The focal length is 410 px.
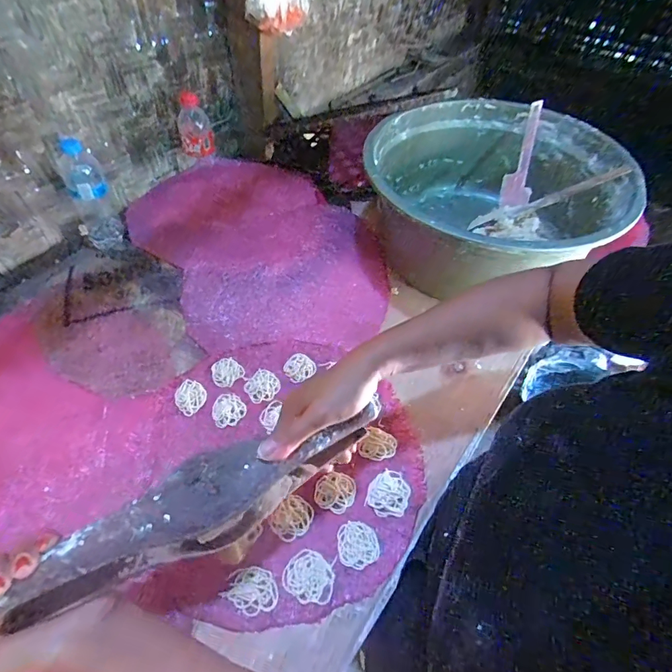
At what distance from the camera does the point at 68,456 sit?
49.0cm

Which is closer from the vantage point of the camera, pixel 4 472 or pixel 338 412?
pixel 338 412

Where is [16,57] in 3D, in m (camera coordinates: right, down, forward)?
(-0.498, -0.434, 0.638)

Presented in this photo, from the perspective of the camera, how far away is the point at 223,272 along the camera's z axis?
674mm

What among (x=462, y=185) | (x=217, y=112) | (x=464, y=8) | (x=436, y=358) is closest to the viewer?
(x=436, y=358)

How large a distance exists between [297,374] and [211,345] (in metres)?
0.135

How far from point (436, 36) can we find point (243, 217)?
4.201 ft

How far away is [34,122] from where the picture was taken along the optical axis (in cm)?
69.9

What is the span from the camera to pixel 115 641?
0.316 metres

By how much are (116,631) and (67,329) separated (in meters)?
0.430

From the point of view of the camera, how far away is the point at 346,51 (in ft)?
4.019

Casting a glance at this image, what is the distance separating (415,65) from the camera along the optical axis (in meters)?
1.429

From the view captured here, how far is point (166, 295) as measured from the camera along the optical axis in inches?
25.87

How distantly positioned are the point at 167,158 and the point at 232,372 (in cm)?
61.7

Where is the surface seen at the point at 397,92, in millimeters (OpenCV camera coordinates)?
(214, -852, 1437)

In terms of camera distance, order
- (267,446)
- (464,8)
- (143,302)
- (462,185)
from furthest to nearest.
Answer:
(464,8) > (462,185) > (143,302) > (267,446)

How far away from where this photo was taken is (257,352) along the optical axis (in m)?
0.612

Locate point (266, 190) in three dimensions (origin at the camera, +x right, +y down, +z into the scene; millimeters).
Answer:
(-136, -284, 799)

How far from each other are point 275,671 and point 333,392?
0.905 feet

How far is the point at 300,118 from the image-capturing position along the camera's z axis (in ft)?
3.405

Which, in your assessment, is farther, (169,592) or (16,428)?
(16,428)

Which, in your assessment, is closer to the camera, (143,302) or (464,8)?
(143,302)

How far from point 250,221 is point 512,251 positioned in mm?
455
